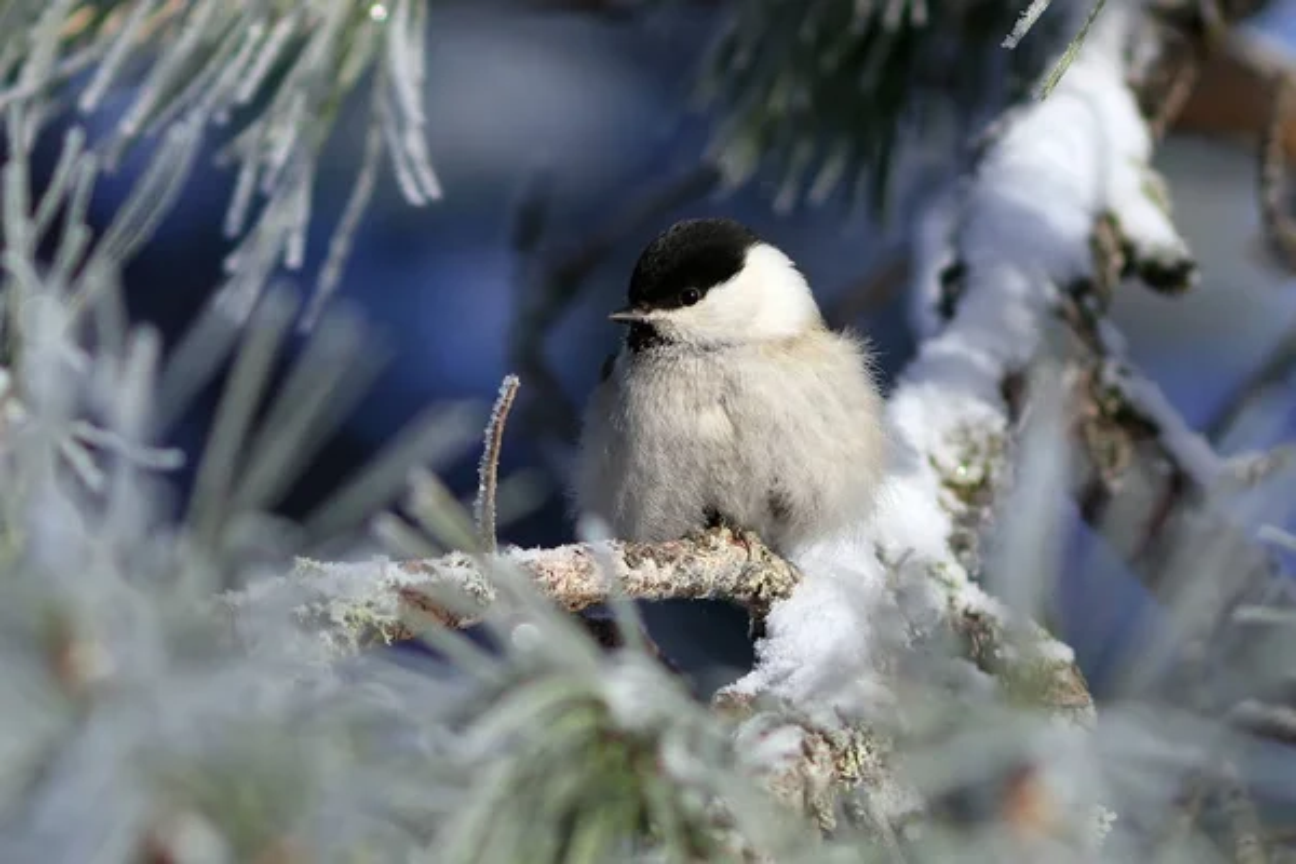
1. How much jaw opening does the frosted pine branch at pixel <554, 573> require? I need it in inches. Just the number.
0.6
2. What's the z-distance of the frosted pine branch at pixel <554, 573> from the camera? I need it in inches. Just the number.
18.9
